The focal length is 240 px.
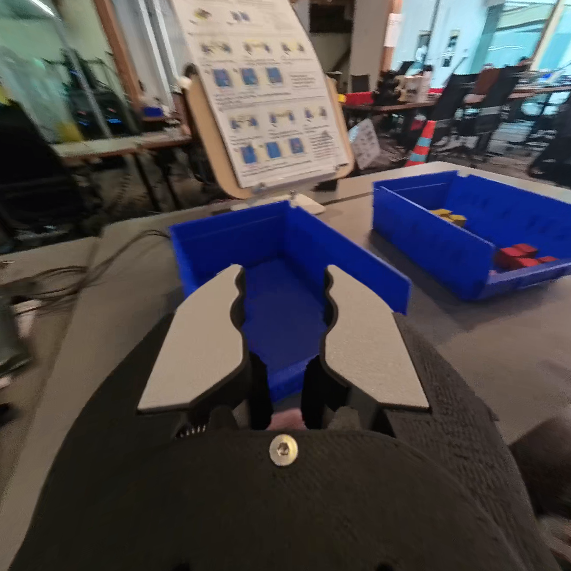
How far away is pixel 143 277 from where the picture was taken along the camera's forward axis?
44.7cm

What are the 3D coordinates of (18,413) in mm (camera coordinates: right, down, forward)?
(-328, 158, 294)

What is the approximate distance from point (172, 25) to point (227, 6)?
6425mm

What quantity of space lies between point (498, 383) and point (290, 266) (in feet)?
1.066

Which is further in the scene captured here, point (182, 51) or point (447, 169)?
point (182, 51)

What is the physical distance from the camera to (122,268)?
47.7cm

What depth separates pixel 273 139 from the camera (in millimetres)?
504

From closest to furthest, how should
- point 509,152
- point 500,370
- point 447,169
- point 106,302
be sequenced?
point 500,370 < point 106,302 < point 447,169 < point 509,152

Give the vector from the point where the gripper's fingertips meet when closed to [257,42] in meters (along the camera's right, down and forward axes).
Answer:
(-0.057, -0.493, 0.351)

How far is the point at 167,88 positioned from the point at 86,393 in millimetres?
6711

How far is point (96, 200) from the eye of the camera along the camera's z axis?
1762 mm

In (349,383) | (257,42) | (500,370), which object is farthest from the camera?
(257,42)

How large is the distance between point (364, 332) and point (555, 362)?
35.1cm

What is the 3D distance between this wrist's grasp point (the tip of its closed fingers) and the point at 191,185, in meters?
3.581

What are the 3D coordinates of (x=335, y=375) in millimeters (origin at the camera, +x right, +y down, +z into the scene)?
(14, 26, 69)

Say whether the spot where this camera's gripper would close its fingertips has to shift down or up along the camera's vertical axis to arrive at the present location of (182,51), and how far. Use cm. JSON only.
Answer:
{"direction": "up", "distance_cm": 472.6}

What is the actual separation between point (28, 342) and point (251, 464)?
526 millimetres

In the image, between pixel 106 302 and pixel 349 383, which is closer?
pixel 349 383

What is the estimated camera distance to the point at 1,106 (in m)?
1.240

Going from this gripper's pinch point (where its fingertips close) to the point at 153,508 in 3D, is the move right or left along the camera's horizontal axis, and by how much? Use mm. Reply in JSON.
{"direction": "left", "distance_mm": 23}

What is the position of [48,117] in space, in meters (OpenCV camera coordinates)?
(-4.021, -2.848, 4.057)

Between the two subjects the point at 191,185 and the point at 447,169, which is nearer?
the point at 447,169

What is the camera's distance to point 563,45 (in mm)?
4416

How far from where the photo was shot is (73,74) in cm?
404.0

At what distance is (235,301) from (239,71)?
573 millimetres

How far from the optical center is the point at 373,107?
2484 millimetres

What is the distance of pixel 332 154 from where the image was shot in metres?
0.562
